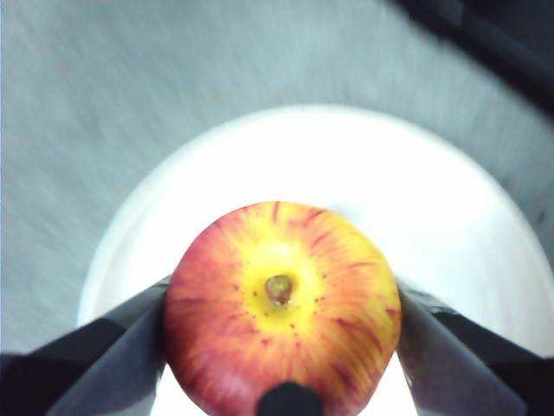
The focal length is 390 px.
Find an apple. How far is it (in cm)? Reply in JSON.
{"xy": [281, 295], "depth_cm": 9.3}
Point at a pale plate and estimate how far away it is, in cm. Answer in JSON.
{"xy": [451, 234], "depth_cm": 19.0}
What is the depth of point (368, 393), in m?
0.092
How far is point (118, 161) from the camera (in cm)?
20.6
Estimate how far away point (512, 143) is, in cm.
20.9
